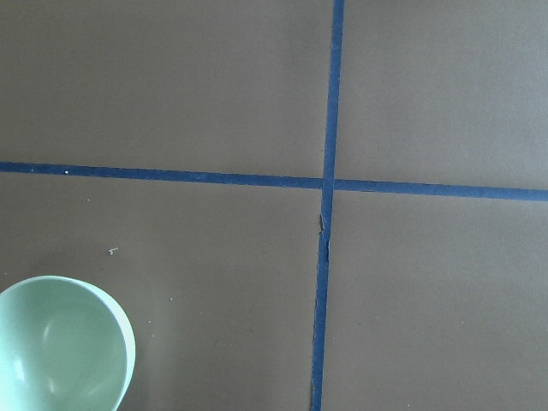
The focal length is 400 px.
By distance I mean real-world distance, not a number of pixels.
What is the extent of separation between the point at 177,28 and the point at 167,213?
0.182 metres

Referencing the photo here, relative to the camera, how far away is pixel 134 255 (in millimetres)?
377

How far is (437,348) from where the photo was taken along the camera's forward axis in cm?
35.4

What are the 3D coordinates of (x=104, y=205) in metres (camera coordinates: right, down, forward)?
(-0.164, 0.002, 0.382)

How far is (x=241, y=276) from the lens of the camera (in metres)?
0.369

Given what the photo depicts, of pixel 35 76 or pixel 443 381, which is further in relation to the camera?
pixel 35 76

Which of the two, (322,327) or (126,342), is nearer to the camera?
(126,342)

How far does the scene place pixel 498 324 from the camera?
0.352 m

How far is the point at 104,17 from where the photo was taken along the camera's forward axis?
1.292ft

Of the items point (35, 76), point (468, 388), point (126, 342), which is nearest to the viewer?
point (126, 342)

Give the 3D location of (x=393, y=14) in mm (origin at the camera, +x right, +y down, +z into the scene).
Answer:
(112, -181, 376)

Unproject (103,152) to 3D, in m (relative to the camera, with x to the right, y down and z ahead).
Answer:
(-0.167, -0.050, 0.385)

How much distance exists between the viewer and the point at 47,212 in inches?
15.16

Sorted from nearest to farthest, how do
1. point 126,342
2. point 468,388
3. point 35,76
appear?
point 126,342 → point 468,388 → point 35,76

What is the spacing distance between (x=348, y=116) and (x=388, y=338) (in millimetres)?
207

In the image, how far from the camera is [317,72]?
377 mm

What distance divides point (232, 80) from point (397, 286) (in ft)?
0.814

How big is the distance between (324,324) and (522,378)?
179 millimetres

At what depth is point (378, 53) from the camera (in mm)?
374

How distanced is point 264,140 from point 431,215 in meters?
0.170

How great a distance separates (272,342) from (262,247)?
8.7 centimetres

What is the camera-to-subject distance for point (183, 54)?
15.21 inches
